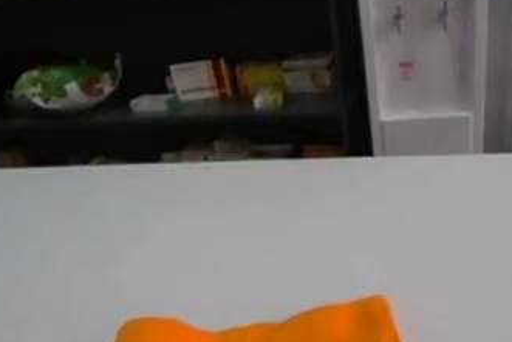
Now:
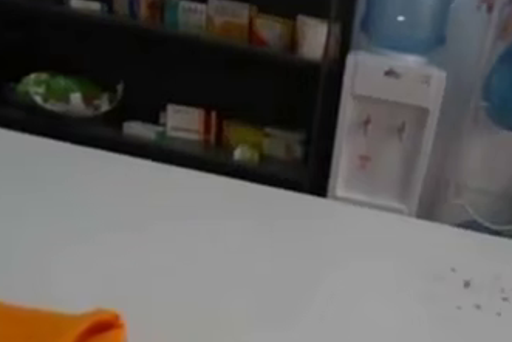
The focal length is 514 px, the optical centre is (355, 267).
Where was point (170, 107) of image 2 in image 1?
[174, 69]
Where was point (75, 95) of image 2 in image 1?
[70, 85]
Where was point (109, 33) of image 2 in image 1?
[84, 1]
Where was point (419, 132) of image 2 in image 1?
[469, 9]
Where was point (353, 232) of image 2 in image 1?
[388, 215]
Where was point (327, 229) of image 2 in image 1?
[340, 222]
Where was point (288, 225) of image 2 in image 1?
[272, 230]
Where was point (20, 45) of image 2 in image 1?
[5, 45]
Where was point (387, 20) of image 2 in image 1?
out of view
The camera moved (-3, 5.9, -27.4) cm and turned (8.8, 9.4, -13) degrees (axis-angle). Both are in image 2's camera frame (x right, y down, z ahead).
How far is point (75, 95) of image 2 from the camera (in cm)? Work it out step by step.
Same point in image 1: (70, 85)
Lens distortion: small
With the camera's turn undone = (70, 85) rotated by (-8.8, -9.4, 13) degrees = (12, 85)
Shift in x = 12 − 75 = -63 px
Pixels from centre = 12 − 355 = -343 px
Depth = (focal length × move right − pixels from centre × move ahead) ÷ shift = (514 × (-3) − (-343) × (-27.4)) ÷ (-63) = (-1542 − 9398.2) ÷ (-63) = -10940.2 ÷ (-63) = 173.7 cm
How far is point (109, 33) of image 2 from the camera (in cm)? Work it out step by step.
Same point in image 1: (84, 1)
Lens distortion: small
With the camera's turn undone = (84, 1) rotated by (-8.8, -9.4, 13) degrees = (55, 12)
Shift in x = 55 − 109 = -54 px
Pixels from centre = 55 − 355 = -300 px
Depth = (focal length × move right − pixels from centre × move ahead) ÷ shift = (514 × (-3) − (-300) × (-27.4)) ÷ (-54) = (-1542 − 8220) ÷ (-54) = -9762 ÷ (-54) = 180.8 cm
